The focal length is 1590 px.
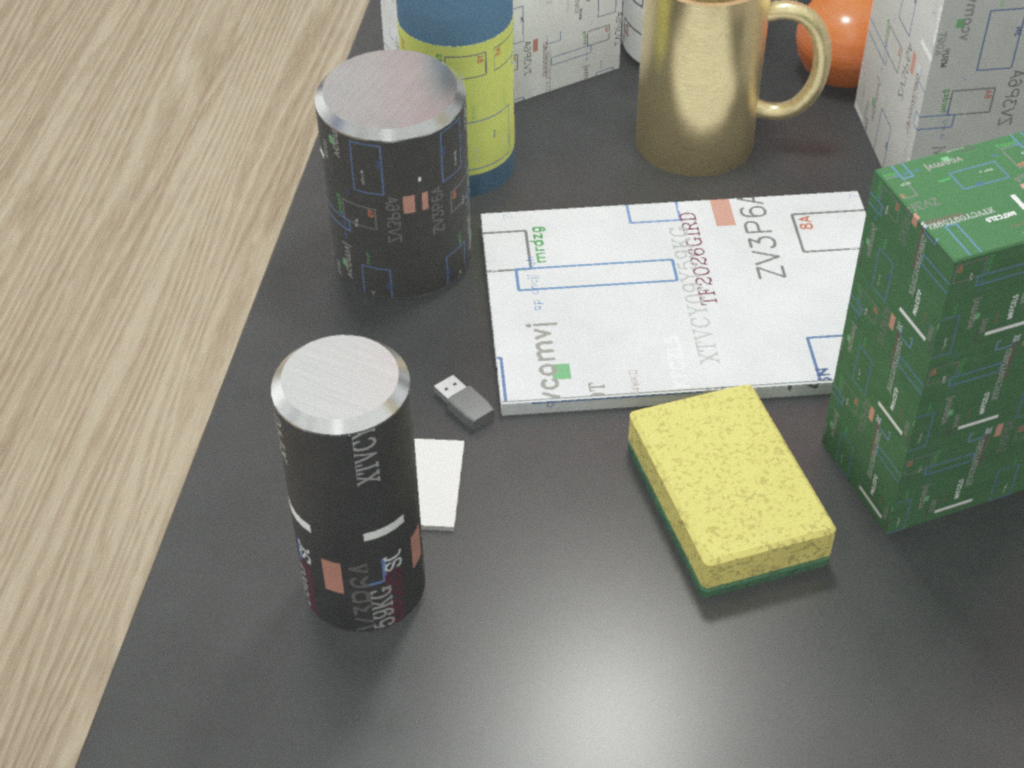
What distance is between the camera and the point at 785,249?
2.776 ft

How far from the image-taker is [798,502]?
0.70 meters

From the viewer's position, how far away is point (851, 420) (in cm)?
72.4

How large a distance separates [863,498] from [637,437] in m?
0.11

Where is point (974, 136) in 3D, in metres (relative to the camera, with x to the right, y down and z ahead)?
(0.247, -0.132, 0.852)

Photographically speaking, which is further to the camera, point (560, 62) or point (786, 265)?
point (560, 62)

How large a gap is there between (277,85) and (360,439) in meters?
1.77

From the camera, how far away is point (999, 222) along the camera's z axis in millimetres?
619

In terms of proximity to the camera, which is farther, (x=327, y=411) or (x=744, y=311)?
(x=744, y=311)

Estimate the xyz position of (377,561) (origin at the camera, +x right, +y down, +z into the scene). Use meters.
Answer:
(-0.055, 0.072, 0.650)

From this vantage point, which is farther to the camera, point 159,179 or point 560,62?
point 159,179

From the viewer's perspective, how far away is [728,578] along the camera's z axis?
69.2 centimetres

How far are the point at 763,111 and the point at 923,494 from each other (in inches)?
11.06

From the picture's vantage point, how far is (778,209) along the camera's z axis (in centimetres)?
86.9

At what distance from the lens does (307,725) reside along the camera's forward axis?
2.151ft

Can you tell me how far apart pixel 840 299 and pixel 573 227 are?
148 mm

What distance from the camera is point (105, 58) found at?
233.3cm

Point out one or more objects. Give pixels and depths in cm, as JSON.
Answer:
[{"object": "sponge", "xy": [729, 490], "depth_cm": 70.8}]
